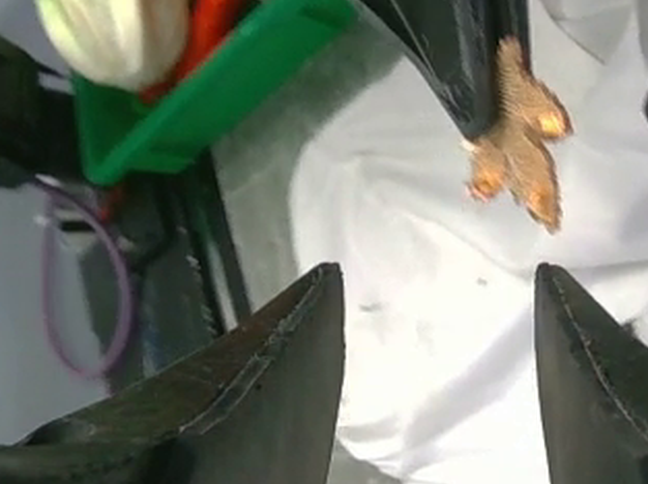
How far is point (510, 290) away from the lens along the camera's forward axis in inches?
14.72

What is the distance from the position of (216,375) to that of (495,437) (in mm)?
306

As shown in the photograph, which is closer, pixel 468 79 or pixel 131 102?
pixel 468 79

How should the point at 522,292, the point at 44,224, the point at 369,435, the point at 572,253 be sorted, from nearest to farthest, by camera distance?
1. the point at 572,253
2. the point at 522,292
3. the point at 369,435
4. the point at 44,224

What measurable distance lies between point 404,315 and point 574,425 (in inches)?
12.50

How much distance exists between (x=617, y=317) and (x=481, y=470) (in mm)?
101

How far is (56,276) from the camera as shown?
69.6 cm

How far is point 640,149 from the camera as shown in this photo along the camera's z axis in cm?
30.0

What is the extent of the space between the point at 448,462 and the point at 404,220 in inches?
4.83

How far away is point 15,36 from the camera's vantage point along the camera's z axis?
32.15 inches

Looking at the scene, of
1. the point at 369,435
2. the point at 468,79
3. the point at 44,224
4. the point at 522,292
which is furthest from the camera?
the point at 44,224

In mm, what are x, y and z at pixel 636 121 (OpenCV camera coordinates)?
(115, -45, 286)

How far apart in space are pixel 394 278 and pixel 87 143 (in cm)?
25.5

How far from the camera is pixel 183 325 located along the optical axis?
56.9cm

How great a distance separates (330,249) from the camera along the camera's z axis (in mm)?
459

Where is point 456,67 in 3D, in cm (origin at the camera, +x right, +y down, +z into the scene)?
(3.3, -4.4, 20.2)

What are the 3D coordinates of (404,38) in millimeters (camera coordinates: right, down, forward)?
(22, -56, 220)

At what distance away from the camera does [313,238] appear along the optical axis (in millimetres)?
467

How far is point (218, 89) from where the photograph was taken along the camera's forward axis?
1.662 feet

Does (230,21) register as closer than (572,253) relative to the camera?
No

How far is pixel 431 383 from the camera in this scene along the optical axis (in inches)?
15.27

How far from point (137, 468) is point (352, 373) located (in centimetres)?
35.5

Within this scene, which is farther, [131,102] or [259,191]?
[131,102]
